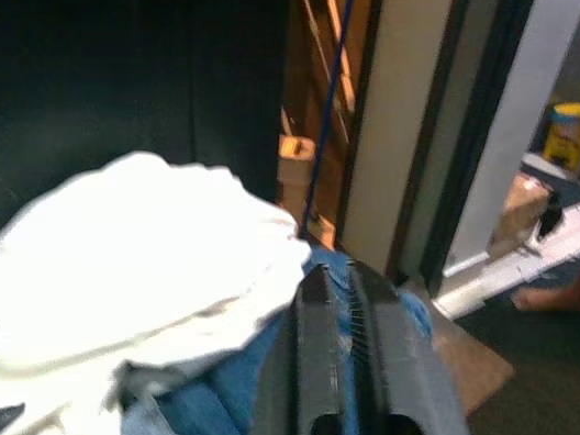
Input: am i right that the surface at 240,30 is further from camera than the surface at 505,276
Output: No.
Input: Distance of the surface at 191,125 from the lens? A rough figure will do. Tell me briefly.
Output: Around 366 mm.
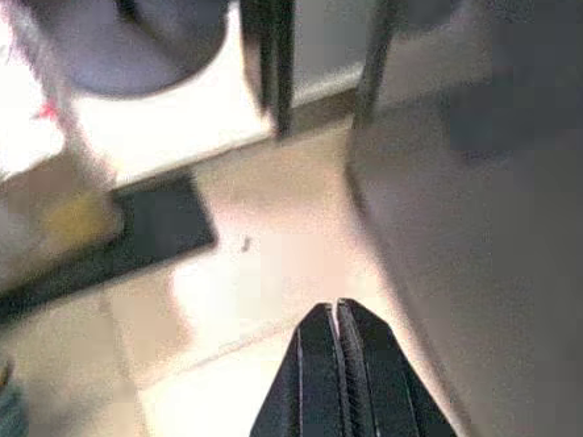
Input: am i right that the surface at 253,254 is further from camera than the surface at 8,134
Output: Yes.
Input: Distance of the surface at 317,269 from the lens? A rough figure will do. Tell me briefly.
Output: Around 830 mm.
